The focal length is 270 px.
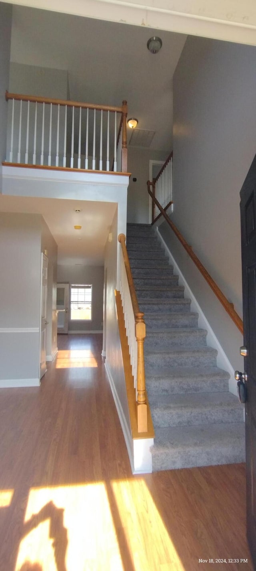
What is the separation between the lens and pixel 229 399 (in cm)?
251

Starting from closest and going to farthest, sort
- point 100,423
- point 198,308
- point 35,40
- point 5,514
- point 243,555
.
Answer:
point 243,555
point 5,514
point 100,423
point 198,308
point 35,40

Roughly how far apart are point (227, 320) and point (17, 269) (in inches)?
124

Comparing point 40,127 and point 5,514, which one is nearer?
point 5,514

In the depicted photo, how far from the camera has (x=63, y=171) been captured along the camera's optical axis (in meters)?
3.41

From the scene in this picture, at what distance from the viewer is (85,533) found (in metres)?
1.50

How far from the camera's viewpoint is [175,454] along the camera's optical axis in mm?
2064

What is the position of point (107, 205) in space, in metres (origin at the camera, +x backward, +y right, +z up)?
(-3.69, -0.28, 1.10)

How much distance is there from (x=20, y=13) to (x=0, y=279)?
3.88 m

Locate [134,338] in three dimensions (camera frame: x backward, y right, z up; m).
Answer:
(-2.39, 0.06, -0.47)

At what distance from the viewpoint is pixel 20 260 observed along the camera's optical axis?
420 centimetres

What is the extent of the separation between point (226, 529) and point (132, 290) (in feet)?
5.72

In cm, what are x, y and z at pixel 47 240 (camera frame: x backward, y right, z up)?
(-496, -149, 83)

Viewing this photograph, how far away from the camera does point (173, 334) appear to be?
3135 mm

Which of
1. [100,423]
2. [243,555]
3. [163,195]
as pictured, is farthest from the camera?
[163,195]

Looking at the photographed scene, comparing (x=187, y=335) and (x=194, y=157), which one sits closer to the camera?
(x=187, y=335)

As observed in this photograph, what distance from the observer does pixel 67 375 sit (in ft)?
15.6

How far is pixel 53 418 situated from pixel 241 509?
2043mm

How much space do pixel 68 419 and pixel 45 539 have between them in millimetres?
1525

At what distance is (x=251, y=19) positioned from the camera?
859mm

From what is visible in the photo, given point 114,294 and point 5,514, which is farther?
point 114,294

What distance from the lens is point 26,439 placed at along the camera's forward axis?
2541 millimetres

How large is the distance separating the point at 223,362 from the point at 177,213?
266 cm
